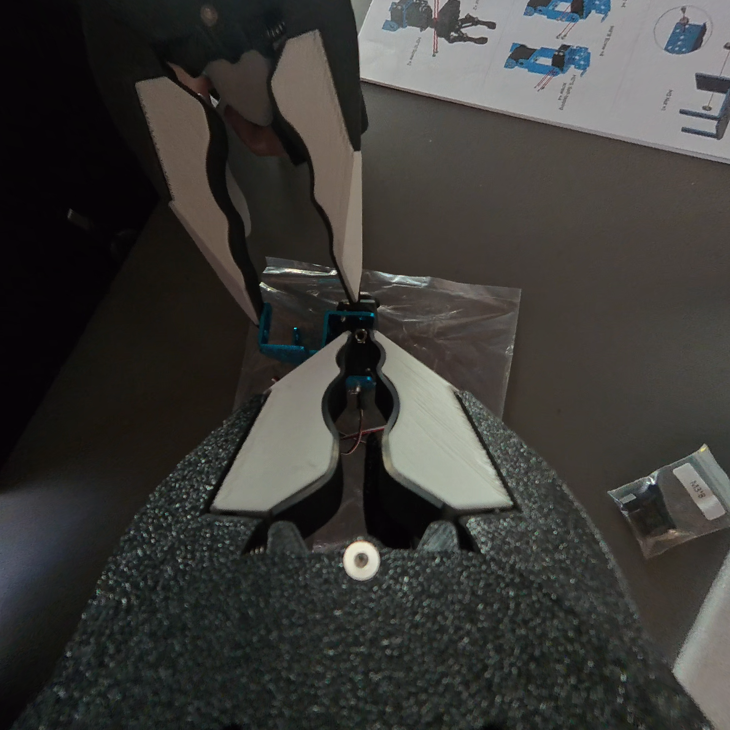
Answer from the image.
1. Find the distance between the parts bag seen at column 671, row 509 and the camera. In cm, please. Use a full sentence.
The parts bag seen at column 671, row 509 is at a depth of 17.2 cm.
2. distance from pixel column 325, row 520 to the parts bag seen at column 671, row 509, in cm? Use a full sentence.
Going straight from pixel column 325, row 520 to the parts bag seen at column 671, row 509 covers 21.1 cm.
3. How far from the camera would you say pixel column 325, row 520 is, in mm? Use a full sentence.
In this image, the depth of pixel column 325, row 520 is roughly 76 mm.
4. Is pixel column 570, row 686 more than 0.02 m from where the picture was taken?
Yes.
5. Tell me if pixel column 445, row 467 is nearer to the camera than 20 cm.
Yes.
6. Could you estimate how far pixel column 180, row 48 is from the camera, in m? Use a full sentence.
The distance between the lens and pixel column 180, row 48 is 0.118 m.
